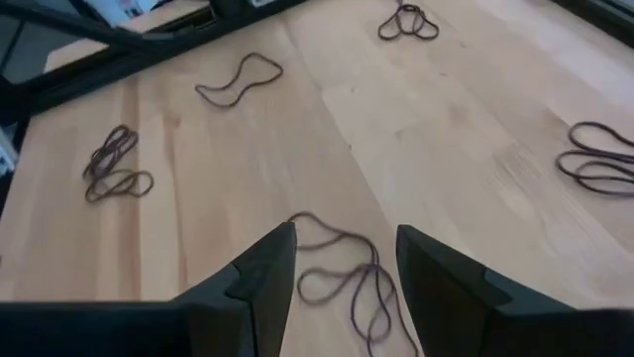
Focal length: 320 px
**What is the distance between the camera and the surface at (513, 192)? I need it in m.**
Estimated at 0.268 m.

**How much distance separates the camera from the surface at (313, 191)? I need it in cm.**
Maybe 31.2 cm.

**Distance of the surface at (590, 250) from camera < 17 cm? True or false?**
false

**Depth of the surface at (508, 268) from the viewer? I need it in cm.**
23.9 cm from the camera.

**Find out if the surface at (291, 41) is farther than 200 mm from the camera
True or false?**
true

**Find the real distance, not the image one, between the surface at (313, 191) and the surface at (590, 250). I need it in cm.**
It's about 22.3 cm.

